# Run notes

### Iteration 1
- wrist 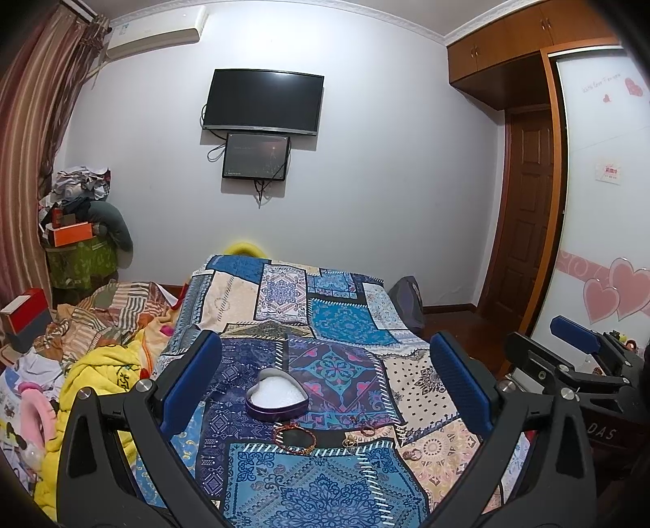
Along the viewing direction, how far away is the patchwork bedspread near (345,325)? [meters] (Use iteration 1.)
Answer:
Depth: 0.78m.
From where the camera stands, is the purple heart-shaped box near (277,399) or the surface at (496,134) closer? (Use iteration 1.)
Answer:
The closer one is the purple heart-shaped box near (277,399).

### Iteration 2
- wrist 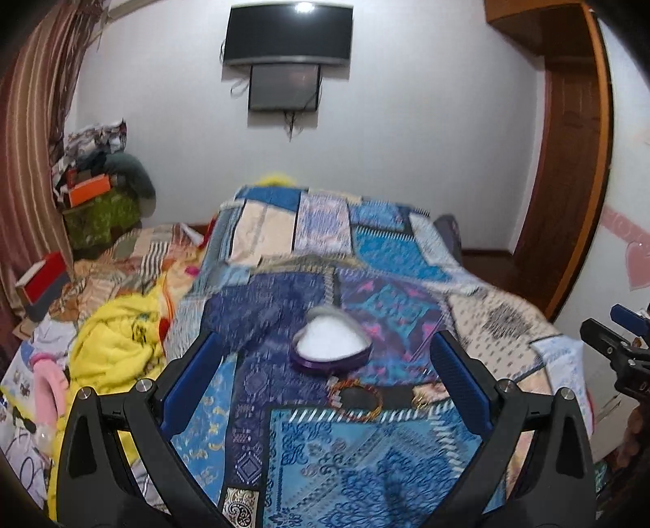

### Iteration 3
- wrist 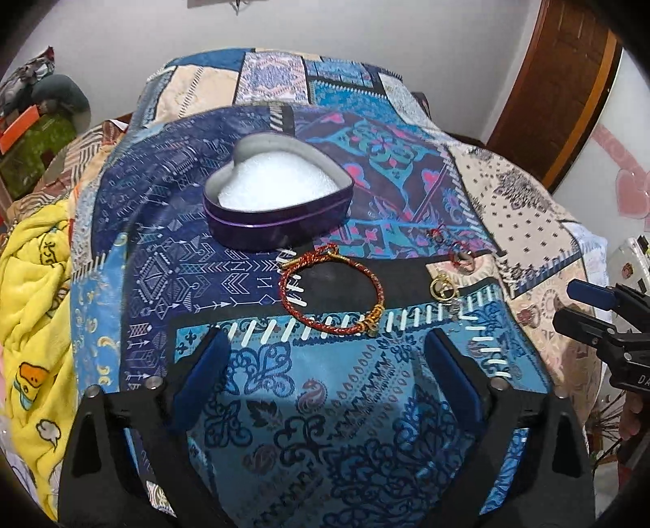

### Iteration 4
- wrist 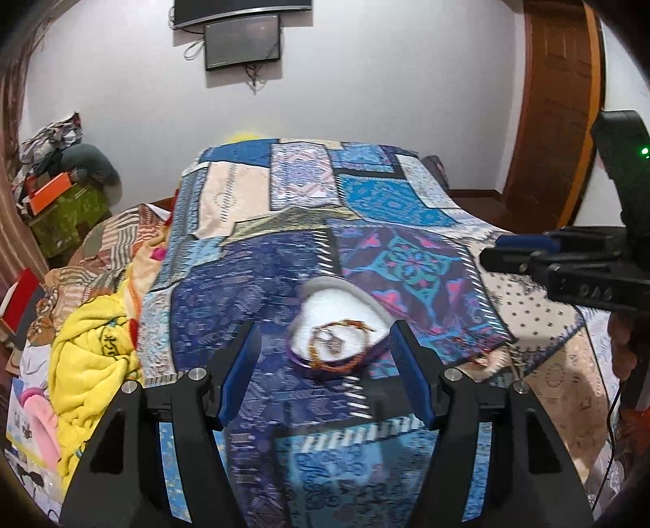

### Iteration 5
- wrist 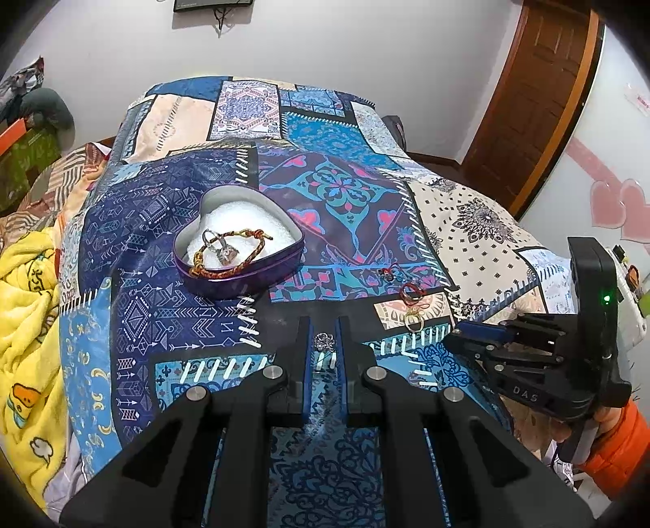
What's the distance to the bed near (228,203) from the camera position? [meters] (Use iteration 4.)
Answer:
The bed near (228,203) sits about 0.53m away.
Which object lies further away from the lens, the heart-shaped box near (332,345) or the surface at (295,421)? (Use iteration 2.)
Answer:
The farther one is the heart-shaped box near (332,345).
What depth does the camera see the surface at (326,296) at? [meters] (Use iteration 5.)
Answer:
About 0.20m.
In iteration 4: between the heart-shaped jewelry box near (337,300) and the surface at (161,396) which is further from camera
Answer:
The heart-shaped jewelry box near (337,300) lies farther out.
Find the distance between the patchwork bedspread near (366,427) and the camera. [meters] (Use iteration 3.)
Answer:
0.10m.
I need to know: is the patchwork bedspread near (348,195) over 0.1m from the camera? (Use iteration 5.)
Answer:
yes
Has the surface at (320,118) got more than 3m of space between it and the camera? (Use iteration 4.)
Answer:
no
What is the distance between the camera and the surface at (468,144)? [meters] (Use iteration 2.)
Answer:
The camera is 1.43m from the surface at (468,144).
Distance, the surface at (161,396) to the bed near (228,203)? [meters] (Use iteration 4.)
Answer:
My estimate is 0.53m.
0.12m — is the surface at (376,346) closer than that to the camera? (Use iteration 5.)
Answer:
no
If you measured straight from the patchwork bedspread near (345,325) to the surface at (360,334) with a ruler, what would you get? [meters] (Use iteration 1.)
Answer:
Straight line: 0.07m.
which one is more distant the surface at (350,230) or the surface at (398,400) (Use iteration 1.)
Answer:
the surface at (350,230)
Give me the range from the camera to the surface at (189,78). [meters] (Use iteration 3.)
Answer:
That's 0.39m.
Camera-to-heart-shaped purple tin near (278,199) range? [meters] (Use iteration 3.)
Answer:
The depth is 0.15m.
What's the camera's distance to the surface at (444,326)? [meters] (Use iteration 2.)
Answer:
0.37m.
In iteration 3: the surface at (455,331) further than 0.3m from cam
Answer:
no
